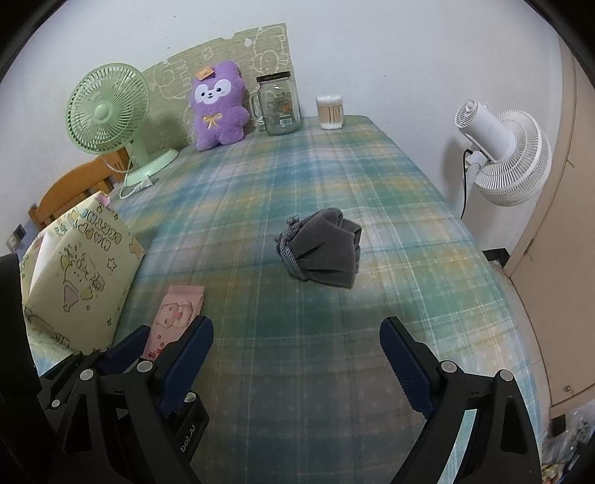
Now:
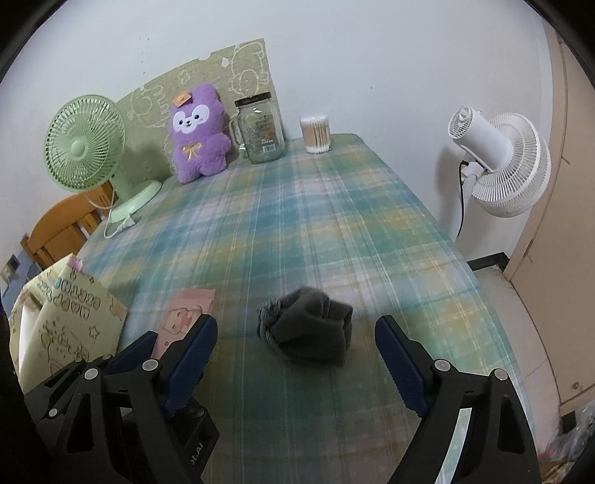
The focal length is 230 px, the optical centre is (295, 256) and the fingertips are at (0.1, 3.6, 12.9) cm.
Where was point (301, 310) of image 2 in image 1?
[320, 218]
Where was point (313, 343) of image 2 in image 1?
[328, 253]
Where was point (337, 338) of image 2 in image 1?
[349, 249]
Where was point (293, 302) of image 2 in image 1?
[312, 217]
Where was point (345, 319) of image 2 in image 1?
[355, 234]
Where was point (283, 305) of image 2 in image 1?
[302, 223]
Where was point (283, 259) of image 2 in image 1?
[299, 206]
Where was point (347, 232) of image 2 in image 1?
[356, 189]
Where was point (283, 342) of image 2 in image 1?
[300, 256]
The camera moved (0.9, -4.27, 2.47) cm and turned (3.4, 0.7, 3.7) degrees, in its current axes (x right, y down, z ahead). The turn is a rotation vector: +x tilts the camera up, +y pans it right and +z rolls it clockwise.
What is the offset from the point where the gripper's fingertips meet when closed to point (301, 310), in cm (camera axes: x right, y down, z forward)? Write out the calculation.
Match in image 1: (320, 218)
Lens distortion: small
Without the rotation = (320, 218) rotated by (-3.4, -0.7, -3.7) degrees = (315, 231)
Shift in y = 231 - 310 = -79 px
Pixels from centre = 231 - 256 = -25 px
Depth = (focal length * move down - pixels from centre * move ahead) / shift = (230 * (-4.27) - (-25) * 2.47) / (-79) = (-982.1 - (-61.75)) / (-79) = -920.35 / (-79) = 11.7 cm
Right of the camera = (x - centre x) * depth / focal length = (301 - 295) * 11.7 / 230 = 0.3 cm
Down from the camera = (y - centre y) * depth / focal length = (310 - 256) * 11.7 / 230 = 2.7 cm
From the fingertips = (right, down, depth) - fingertips = (0.3, 2.7, 11.7) - (0.1, 3.6, 12.9) = (0.2, -0.9, -1.2) cm
Between the fingers? maybe
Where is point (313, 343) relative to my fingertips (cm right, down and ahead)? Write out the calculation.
Match in image 1: (328, 253)
Lens distortion: small
Without the rotation = (328, 253) rotated by (-3.4, -0.7, -3.7) degrees = (325, 265)
Shift in y = 265 - 343 = -78 px
Pixels from centre = 265 - 256 = 9 px
Depth = (focal length * move down - pixels from centre * move ahead) / shift = (230 * (-4.27) - 9 * 2.47) / (-78) = (-982.1 - 22.23) / (-78) = -1004.33 / (-78) = 12.9 cm
Right of the camera ~ 1.1 cm
Down from the camera ~ 5.1 cm
From the fingertips = (right, down, depth) - fingertips = (1.1, 5.1, 12.9) - (0.1, 3.6, 12.9) = (1.0, 1.5, 0.0) cm
Between the fingers? maybe
